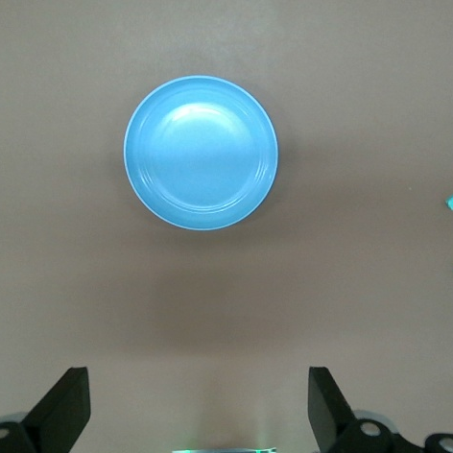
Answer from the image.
how far ahead along the gripper direction is the blue plate at <202, 148>
Approximately 34.3 cm
Identify whether the end effector should move up or down in the wrist image to point at the blue plate at <202, 148>.
Up
